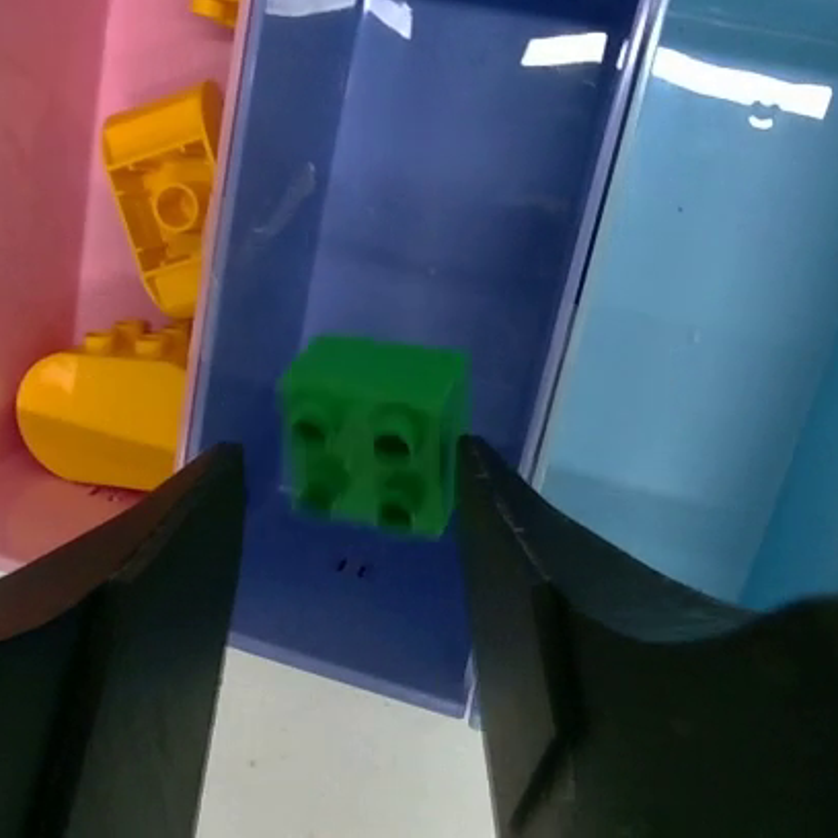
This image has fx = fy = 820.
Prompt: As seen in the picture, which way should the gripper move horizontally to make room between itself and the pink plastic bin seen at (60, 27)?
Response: right

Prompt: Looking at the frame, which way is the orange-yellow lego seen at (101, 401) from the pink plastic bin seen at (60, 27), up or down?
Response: down

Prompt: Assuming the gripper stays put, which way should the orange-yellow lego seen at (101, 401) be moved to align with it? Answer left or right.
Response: right

